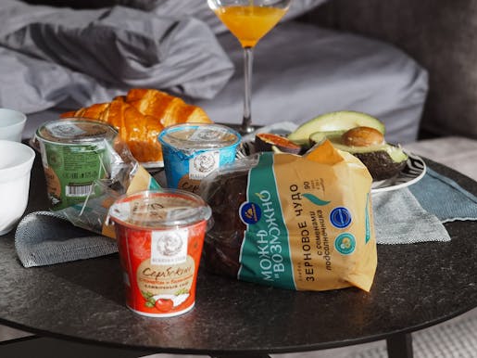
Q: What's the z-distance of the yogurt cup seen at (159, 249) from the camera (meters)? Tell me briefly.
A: I'd estimate 1.11 meters.
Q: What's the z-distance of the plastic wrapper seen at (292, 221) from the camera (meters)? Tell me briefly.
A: I'd estimate 1.16 meters.
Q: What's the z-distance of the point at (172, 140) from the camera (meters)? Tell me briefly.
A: I'd estimate 1.29 meters.
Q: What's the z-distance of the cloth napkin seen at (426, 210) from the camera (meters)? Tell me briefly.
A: I'd estimate 1.33 meters.
